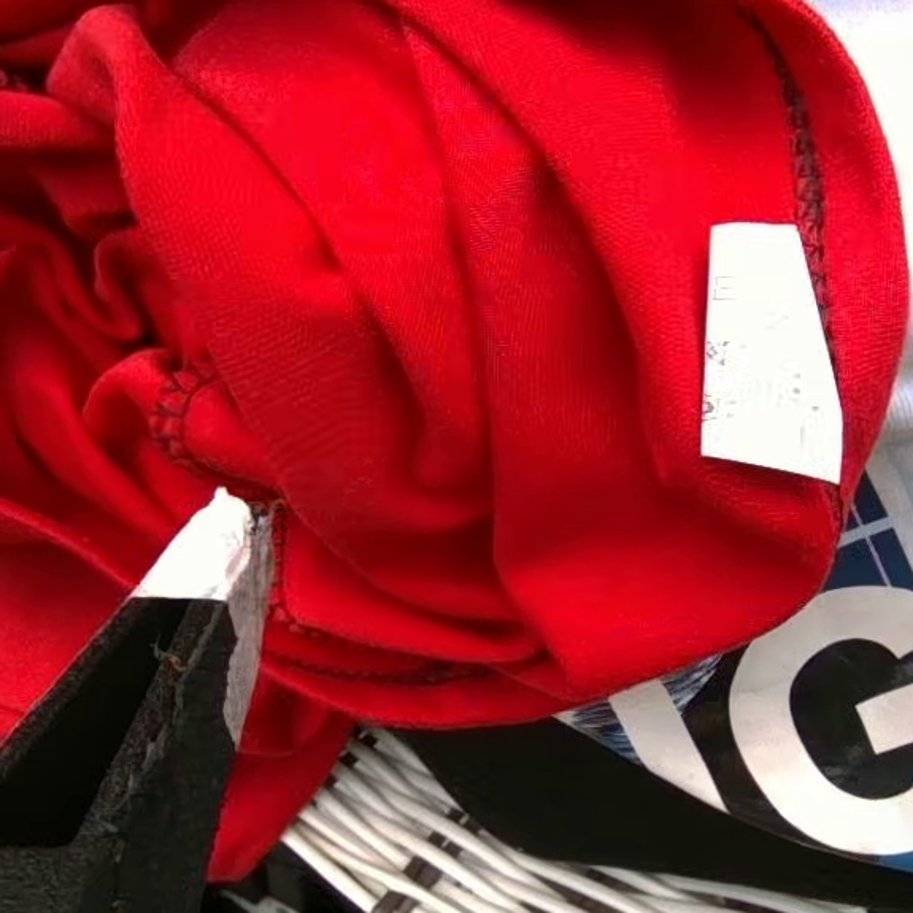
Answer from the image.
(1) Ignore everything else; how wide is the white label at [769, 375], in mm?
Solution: Looks like 14 millimeters.
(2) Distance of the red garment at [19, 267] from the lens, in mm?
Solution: The red garment at [19, 267] sits about 177 millimeters away.
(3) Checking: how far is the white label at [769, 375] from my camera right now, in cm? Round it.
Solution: 12 centimeters, roughly.
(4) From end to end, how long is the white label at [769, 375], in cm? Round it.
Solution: Probably 3 centimeters.
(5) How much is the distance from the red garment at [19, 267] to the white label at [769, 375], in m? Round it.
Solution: Roughly 0.13 meters in a straight line.
